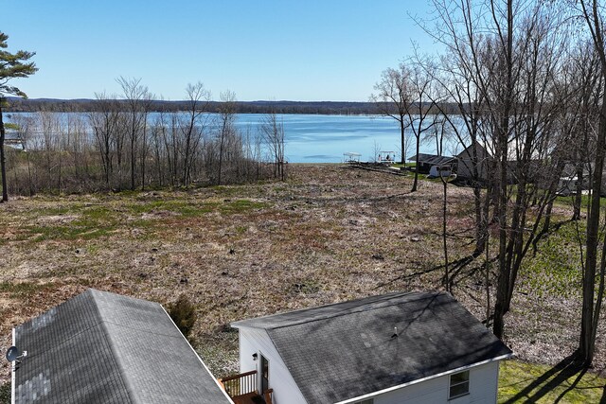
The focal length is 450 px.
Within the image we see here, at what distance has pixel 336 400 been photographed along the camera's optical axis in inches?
318

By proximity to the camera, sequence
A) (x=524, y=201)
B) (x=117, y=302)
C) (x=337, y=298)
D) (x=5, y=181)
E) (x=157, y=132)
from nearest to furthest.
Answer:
(x=117, y=302), (x=524, y=201), (x=337, y=298), (x=5, y=181), (x=157, y=132)

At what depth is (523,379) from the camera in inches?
472

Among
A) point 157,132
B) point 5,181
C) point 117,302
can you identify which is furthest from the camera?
point 157,132

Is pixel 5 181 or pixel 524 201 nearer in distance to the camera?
pixel 524 201

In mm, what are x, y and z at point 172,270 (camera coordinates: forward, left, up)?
(20188, 5821, -3048)

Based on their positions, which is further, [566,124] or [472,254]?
[472,254]

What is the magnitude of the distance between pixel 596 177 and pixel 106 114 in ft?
142

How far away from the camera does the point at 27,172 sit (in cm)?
4047

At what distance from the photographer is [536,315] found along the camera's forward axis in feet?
51.8

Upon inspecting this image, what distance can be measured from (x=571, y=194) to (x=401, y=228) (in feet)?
30.8

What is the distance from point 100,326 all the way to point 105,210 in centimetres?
2393

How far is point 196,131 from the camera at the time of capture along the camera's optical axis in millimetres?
49281

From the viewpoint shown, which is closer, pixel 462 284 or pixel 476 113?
pixel 476 113

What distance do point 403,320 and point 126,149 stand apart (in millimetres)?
43688

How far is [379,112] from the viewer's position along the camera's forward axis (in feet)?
209

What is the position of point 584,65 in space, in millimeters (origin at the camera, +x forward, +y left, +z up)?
(12977, -8096, 3919)

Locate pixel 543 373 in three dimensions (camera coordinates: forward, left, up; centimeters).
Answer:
(1235, -657, -469)

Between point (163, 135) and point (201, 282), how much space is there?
3291 centimetres

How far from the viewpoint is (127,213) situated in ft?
100

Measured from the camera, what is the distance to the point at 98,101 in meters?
48.2

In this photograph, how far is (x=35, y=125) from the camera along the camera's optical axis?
51844 millimetres

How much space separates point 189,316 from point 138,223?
1586 cm
